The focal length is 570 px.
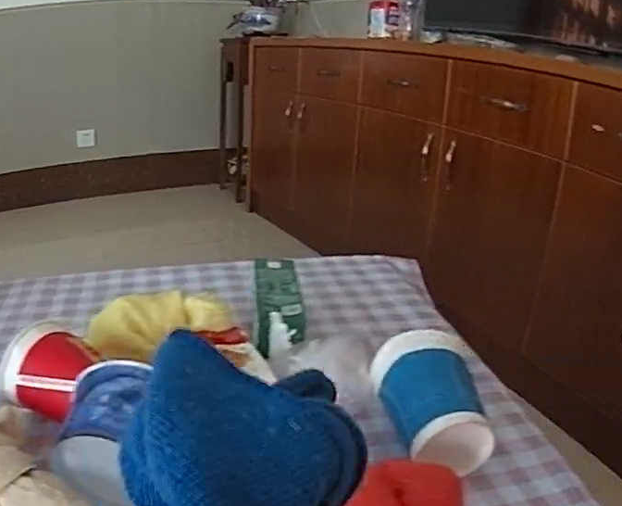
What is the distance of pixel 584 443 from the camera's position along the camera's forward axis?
1087 mm

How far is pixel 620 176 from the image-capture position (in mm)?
977

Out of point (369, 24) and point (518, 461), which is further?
point (369, 24)

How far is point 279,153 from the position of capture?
7.200ft

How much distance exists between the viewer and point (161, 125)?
2717mm

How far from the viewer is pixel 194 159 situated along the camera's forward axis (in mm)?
2851

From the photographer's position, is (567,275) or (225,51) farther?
(225,51)

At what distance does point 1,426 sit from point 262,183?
6.908 feet

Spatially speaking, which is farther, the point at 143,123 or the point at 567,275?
the point at 143,123

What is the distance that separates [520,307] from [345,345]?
3.180ft

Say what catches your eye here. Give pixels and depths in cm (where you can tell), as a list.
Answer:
- dark blue knitted cloth [242, 477]
- tipped blue paper cup [430, 398]: 33.3 cm
- knotted beige rag [25, 496]: 24.8 cm

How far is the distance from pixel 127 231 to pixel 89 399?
2019 millimetres

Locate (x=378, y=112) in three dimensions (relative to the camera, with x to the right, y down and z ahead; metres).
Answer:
(0.200, -0.416, 1.626)

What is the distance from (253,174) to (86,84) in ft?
3.03

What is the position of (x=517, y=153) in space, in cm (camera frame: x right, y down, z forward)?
(46.1, -23.8, 120.3)

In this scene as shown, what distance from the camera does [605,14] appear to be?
1203 millimetres

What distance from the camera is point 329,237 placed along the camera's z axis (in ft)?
6.42

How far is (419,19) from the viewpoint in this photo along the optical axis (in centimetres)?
182.8
